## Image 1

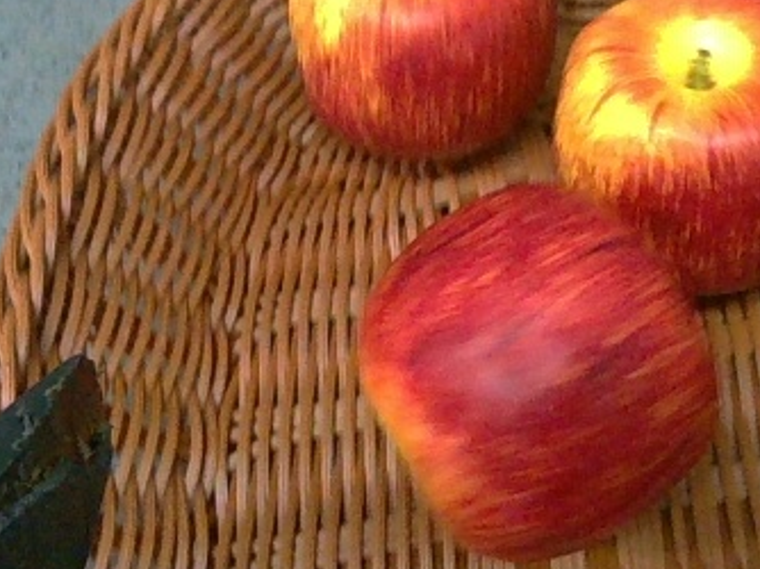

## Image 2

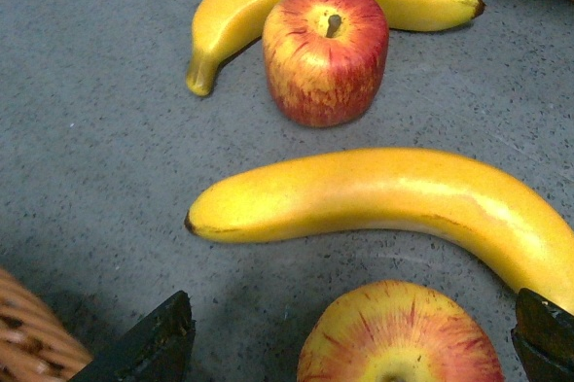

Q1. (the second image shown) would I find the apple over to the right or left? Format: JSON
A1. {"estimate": "right"}

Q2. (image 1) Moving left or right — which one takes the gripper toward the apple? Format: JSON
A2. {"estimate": "right"}

